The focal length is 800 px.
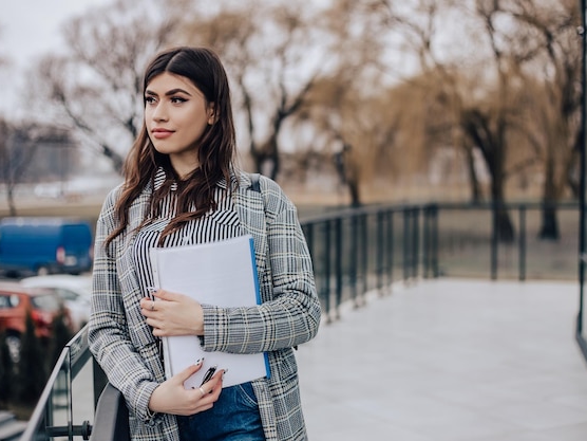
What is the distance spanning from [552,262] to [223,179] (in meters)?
13.1

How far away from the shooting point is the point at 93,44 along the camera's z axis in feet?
114

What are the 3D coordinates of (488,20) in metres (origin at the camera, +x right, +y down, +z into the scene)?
(3.95, -4.04, 16.17)

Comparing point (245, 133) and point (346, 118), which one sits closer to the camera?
point (346, 118)

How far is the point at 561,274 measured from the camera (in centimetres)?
1176

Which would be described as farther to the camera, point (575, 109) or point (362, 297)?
point (575, 109)

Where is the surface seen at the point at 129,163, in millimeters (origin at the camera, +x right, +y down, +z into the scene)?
(-324, -112, 1565)

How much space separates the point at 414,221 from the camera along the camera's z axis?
9.77 meters

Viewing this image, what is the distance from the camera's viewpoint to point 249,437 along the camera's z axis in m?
1.40

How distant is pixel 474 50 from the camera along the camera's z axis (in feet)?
53.5

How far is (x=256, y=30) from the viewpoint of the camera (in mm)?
26471

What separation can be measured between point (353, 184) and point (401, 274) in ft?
35.8

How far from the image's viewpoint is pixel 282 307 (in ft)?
4.66

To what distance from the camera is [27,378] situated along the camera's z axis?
1964 centimetres

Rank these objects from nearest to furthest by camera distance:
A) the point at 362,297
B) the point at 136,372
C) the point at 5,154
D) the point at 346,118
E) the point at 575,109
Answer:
the point at 136,372 < the point at 362,297 < the point at 575,109 < the point at 346,118 < the point at 5,154

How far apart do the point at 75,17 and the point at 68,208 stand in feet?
37.6

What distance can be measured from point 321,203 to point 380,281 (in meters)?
18.1

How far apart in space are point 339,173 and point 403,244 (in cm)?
1268

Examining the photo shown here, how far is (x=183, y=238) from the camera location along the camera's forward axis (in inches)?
55.8

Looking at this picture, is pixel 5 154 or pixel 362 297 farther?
pixel 5 154

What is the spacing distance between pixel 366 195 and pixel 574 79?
590cm

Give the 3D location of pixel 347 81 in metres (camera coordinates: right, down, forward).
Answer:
(1.31, -3.34, 19.22)

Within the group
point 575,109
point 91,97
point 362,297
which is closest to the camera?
point 362,297
